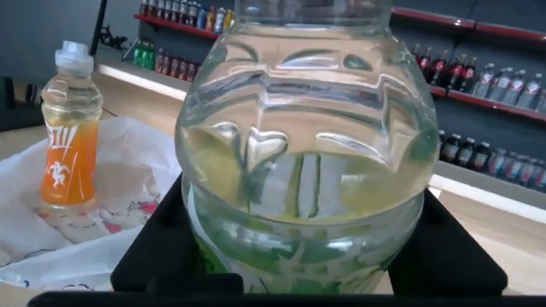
the spot at pixel <109, 227> z-depth:
39.3 centimetres
distance camera to the spot at pixel <38, 54>:
61.4 centimetres
farther from viewpoint the spot at pixel <479, 118> vs the spot at pixel <61, 240>:
The spot at pixel <479, 118>
the spot at pixel <470, 89> distance from lens:
170.3 centimetres
depth to the spot at pixel <48, 150>:
37.1 centimetres
range the spot at pixel <48, 150> to the spot at pixel <61, 240>:
12.2 centimetres
